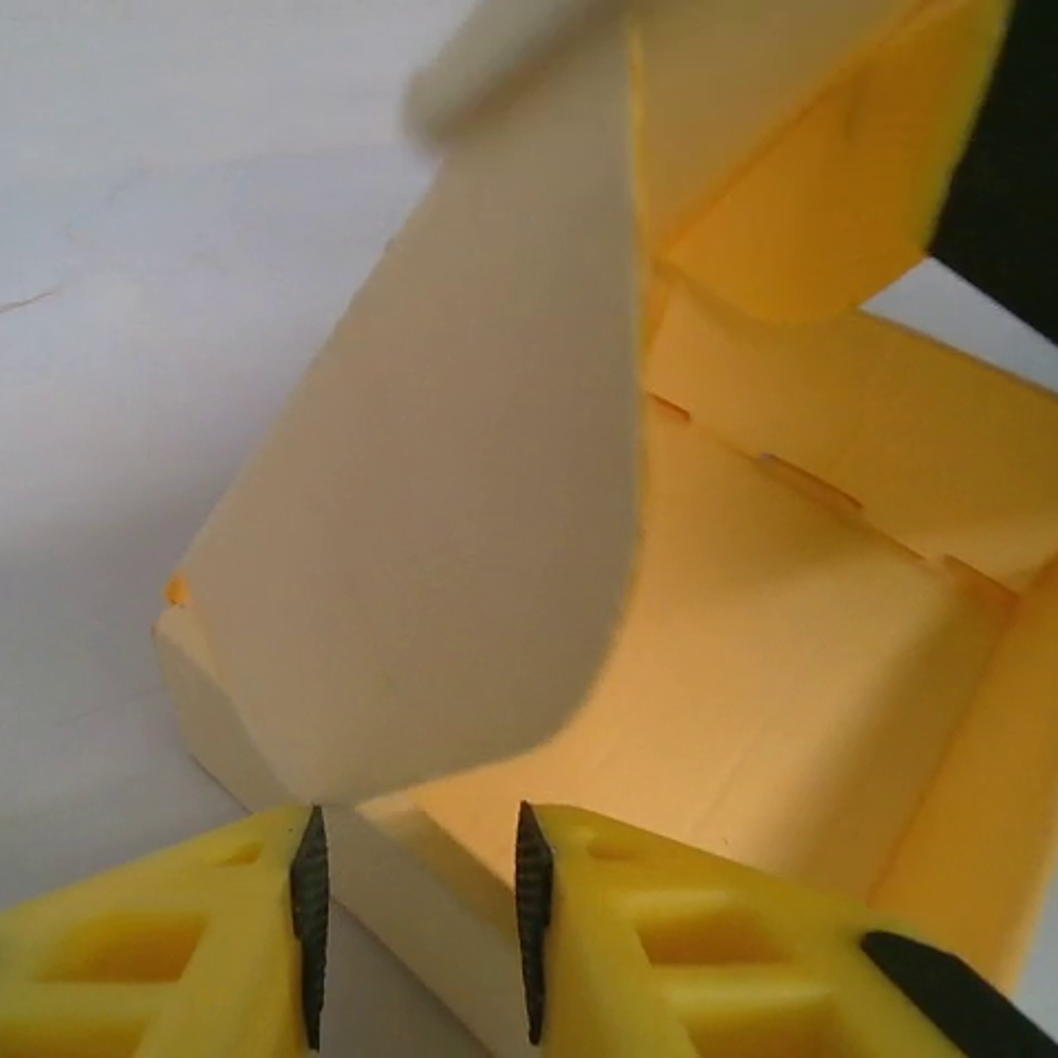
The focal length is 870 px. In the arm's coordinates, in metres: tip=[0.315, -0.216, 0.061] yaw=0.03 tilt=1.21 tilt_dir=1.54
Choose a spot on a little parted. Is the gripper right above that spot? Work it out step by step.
Little parted: at (413, 926)
Going straight down, the gripper lands at: (404, 901)
Gap right in the image ≈ 0.003 m
Gap up in the image ≈ 0.002 m
Image right, in the arm's axes = (cos(yaw), sin(yaw)) = (cos(0.03), sin(0.03)) = (1.000, 0.030)
Image up, in the arm's axes = (-sin(yaw), cos(yaw)) = (-0.030, 1.000)
Move = gap right * image right + gap up * image up = 0.003 * (1.000, 0.030) + 0.002 * (-0.030, 1.000) = (0.003, 0.002) m
Target = tip + move = (0.315, -0.216) + (0.003, 0.002) = (0.318, -0.214) m
Length of the move = sqrt(0.003^2 + 0.002^2) = 0.004 m
Lined up (within 0.02 m)? 0.004 < 0.02, so yes
